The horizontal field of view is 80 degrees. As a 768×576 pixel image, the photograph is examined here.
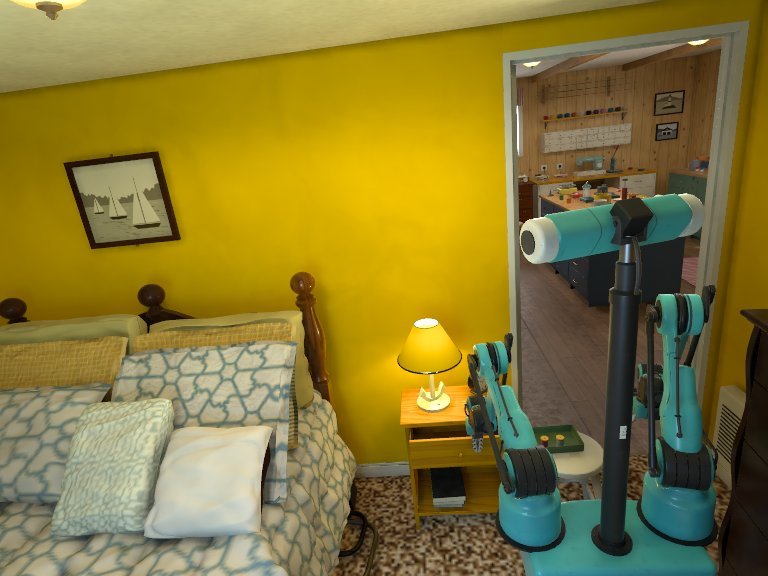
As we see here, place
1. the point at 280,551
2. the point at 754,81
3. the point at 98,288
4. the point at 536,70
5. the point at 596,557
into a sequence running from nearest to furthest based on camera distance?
the point at 596,557
the point at 280,551
the point at 754,81
the point at 98,288
the point at 536,70

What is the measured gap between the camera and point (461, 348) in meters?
2.238

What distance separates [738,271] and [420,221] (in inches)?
55.18

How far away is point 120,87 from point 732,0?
2.455 m

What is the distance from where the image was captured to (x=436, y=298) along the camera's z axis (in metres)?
2.162

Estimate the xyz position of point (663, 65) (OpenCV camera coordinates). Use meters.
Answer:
(4.075, -3.244, 6.631)

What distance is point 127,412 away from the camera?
149.2 cm

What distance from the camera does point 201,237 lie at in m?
2.132

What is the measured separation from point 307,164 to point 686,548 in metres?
1.809

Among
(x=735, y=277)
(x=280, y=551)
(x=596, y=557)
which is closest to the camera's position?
(x=596, y=557)

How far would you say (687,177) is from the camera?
603.4 cm

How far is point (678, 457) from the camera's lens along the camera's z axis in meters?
1.042

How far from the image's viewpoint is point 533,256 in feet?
2.814

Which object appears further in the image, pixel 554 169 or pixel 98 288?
pixel 554 169

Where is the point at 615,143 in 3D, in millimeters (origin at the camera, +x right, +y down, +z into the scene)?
(3487, -2177, 6851)

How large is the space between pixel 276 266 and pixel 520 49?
139.4cm

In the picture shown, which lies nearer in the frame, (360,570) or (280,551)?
(280,551)

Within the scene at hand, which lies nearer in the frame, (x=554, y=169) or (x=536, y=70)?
(x=536, y=70)

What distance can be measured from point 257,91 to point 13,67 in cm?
82.1

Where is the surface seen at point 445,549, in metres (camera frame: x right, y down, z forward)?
(0.274, 1.164, 2.024)

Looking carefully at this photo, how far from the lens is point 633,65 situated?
6.335m

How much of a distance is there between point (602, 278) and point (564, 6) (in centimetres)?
311.4

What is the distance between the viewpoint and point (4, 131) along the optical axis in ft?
6.649
